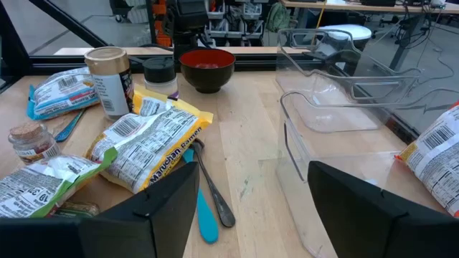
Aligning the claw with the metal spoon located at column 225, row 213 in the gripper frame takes 1.7 cm left and 12.4 cm down.
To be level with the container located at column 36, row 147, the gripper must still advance 16.5 cm.
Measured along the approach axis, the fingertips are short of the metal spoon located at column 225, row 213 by 11.5 cm.
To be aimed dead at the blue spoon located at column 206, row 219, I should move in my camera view down.
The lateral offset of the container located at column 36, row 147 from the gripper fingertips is 25.5 cm left.
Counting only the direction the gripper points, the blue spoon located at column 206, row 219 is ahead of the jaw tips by 10.6 cm.
